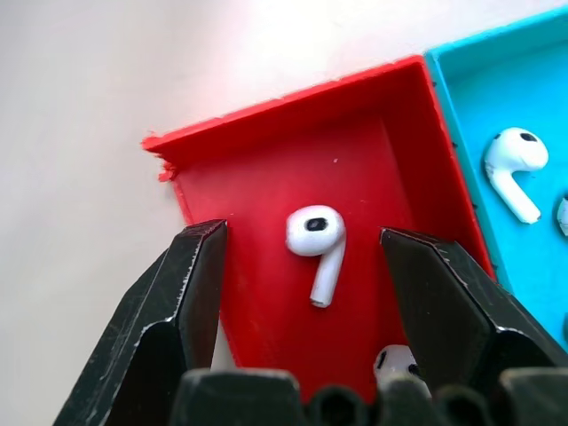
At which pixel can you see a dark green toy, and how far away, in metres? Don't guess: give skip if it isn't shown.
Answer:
skip
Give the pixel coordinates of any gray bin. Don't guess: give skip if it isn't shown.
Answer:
skip
